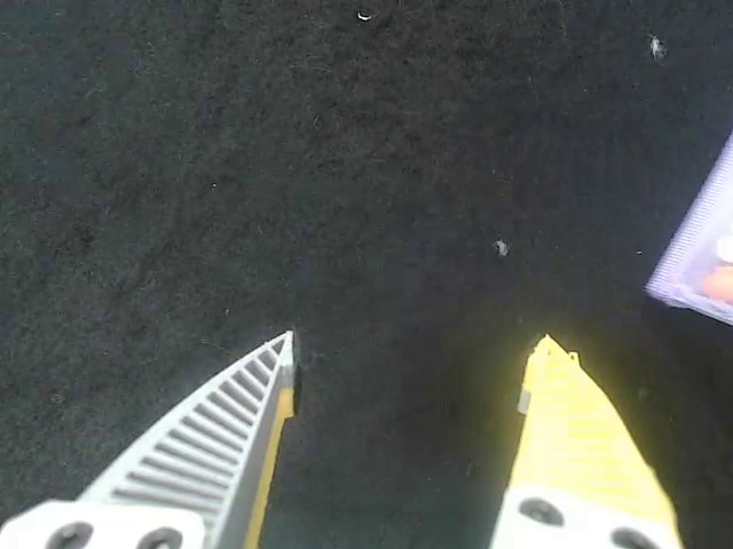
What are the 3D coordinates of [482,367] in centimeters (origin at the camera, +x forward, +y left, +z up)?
(21.7, -5.4, -4.2)

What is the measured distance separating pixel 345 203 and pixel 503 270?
7.5 cm

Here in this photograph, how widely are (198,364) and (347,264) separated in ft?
0.248

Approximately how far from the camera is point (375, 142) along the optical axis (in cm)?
23.6

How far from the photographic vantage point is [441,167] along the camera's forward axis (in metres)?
0.234

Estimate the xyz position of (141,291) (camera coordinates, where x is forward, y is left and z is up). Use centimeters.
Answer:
(22.5, 9.2, -1.0)

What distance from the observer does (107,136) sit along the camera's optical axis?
23.8cm

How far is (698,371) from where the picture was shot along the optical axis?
21.4 cm

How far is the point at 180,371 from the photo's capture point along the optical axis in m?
0.219

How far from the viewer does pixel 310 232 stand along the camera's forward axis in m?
0.229

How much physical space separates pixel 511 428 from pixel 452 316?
0.051 m

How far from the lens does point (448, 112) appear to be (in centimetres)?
23.8

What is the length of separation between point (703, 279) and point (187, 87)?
0.241 m

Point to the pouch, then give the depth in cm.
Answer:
(698, 263), 22.0 cm

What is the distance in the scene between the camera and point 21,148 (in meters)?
0.238
